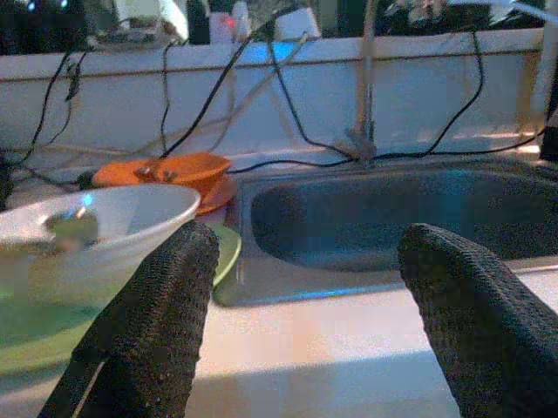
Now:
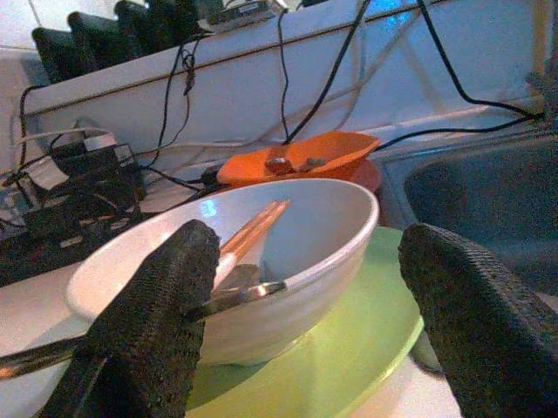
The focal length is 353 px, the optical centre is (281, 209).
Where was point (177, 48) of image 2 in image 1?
[63, 54]
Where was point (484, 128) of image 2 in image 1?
[321, 164]
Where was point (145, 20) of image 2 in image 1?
[28, 19]
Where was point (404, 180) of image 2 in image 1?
[252, 197]
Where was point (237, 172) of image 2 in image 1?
[110, 177]
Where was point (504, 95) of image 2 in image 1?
[336, 142]
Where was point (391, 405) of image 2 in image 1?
hidden
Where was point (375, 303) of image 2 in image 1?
hidden
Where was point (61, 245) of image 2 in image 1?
out of view
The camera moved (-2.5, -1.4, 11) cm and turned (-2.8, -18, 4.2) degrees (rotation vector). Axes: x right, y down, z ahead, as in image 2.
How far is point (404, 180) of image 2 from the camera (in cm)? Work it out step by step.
Match in image 1: (252, 197)
Lens distortion: small
Corrected for the turn = (252, 197) rotated by (2.8, 18, -4.2) degrees = (363, 177)
Shift in x = 363 - 404 = -41 px
Pixels from centre = 363 - 281 = 82 px
Depth = (focal length × move right - pixels from centre × move ahead) / shift = (353 × (-2.5) - 82 × 11) / (-41) = (-882.5 - 902) / (-41) = -1784.5 / (-41) = 43.5 cm
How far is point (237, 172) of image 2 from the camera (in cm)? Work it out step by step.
Match in image 1: (110, 177)
Lens distortion: small
Corrected for the turn = (110, 177) rotated by (2.8, 18, -4.2) degrees = (230, 171)
Shift in x = 230 - 237 = -7 px, too small to triangulate
Depth by eye ≈ 44.1 cm
